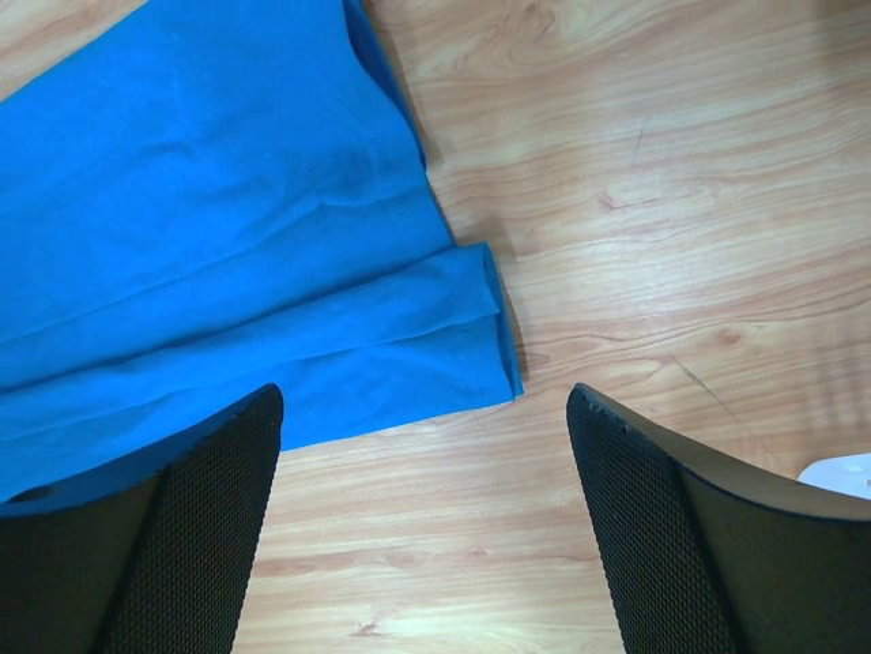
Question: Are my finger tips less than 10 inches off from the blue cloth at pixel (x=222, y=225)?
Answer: yep

